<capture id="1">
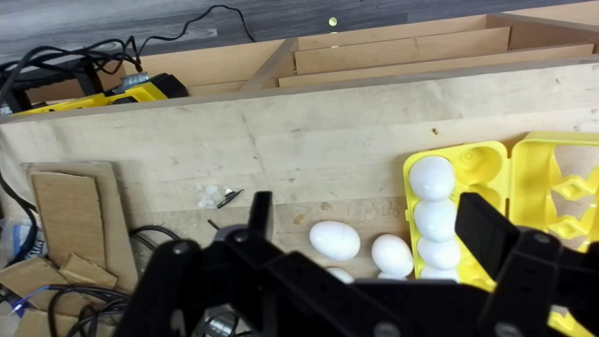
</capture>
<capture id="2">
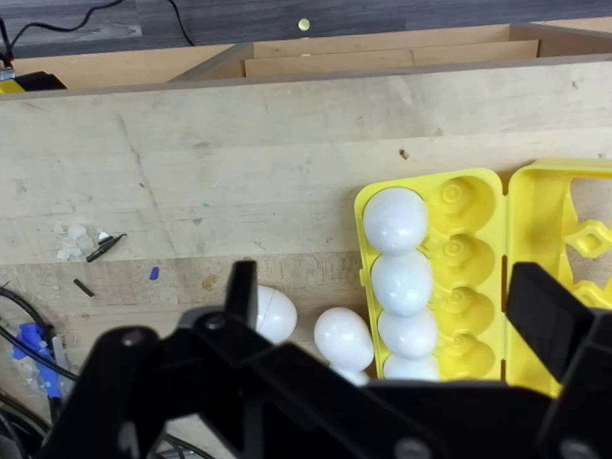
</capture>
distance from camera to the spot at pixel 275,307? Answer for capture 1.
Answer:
Approximately 9.7 cm.
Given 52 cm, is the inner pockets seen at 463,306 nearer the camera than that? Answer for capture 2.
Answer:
yes
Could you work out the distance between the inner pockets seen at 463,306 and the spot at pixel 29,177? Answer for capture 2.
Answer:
About 36.5 cm, straight-line.
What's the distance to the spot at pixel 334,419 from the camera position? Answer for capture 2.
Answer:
7.8 cm from the camera.
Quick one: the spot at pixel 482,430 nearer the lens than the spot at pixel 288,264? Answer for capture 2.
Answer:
yes
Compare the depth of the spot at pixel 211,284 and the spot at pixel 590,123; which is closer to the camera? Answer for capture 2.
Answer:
Should be the spot at pixel 590,123.
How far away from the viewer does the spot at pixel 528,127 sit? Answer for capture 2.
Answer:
The camera is 33.6 cm from the spot at pixel 528,127.
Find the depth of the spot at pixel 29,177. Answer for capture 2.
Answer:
Roughly 36.3 cm.
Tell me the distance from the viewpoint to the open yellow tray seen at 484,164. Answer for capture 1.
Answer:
I'd estimate 36.9 cm.
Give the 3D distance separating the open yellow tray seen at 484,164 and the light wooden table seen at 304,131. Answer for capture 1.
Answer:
Somewhere around 19.8 cm.
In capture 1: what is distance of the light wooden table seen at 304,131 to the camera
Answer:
Approximately 38.2 cm.
